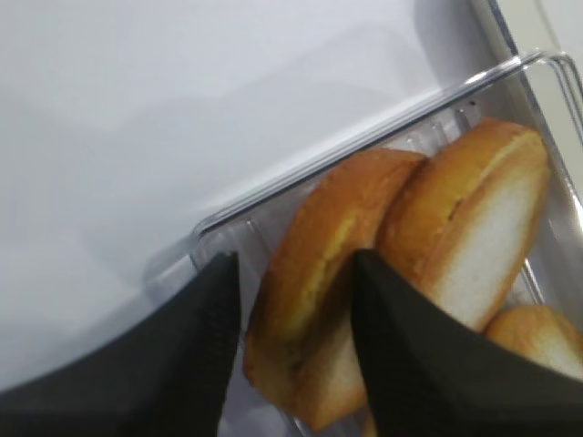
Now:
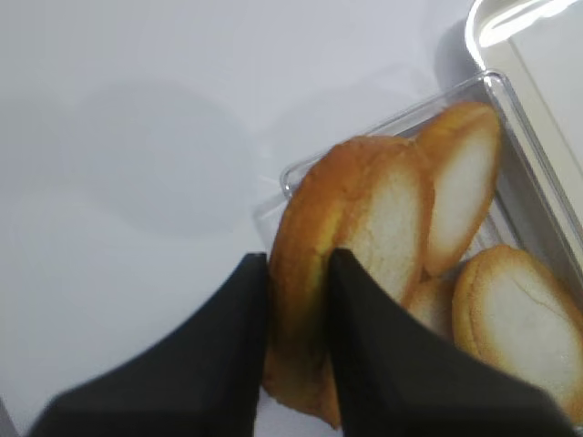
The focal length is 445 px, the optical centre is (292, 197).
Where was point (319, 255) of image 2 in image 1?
moved
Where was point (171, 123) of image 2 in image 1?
out of view
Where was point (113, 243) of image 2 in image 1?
out of view
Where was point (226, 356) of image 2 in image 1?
on the gripper
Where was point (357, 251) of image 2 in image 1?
moved
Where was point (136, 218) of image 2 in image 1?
out of view
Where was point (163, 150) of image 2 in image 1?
out of view
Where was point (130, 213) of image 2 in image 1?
out of view
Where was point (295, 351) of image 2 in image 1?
moved
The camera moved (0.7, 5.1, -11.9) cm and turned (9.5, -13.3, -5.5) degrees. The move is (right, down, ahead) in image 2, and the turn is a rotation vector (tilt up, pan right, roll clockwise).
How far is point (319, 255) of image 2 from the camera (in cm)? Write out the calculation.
Match in image 1: it moved, so can't triangulate
Estimated depth ≈ 11.3 cm
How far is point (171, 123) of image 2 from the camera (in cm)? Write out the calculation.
Match in image 1: out of view, so can't triangulate
Estimated depth ≈ 32.0 cm
